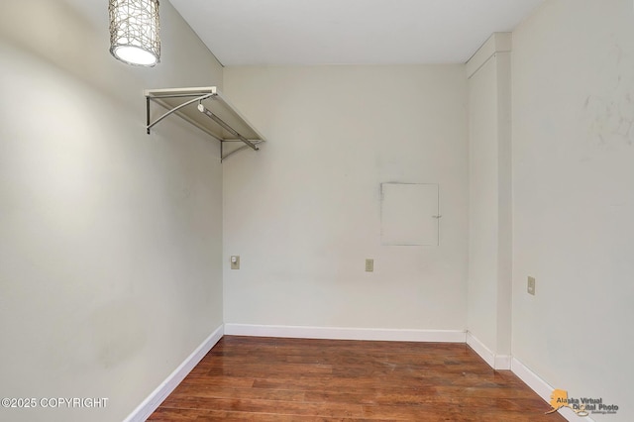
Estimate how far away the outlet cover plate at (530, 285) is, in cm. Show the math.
Edge pixels: (531, 276), (530, 294)
Actual size: about 12.2 cm
Apparent size = sqrt((531 - 530)^2 + (294 - 276)^2) = 18 px
Focal length: about 270 px
Distance = focal length * actual size / apparent size = 270 * 12.2 / 18 = 183.0 cm
